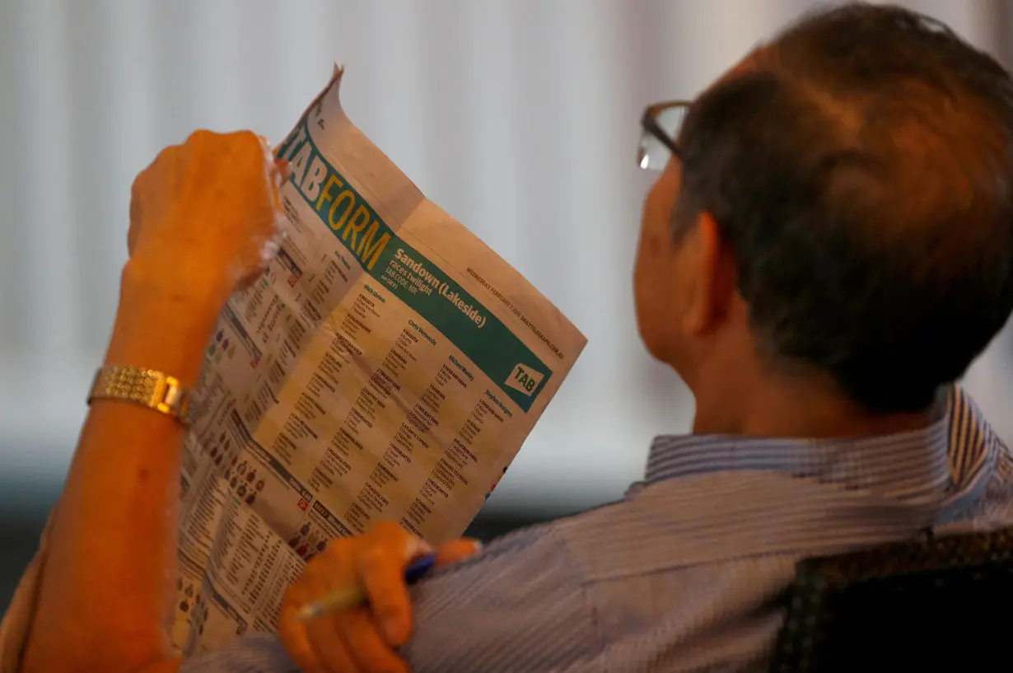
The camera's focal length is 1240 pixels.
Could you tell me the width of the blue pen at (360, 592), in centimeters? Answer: 1.1
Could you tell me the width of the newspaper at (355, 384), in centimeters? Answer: 24.1
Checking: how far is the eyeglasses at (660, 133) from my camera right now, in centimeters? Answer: 80.3
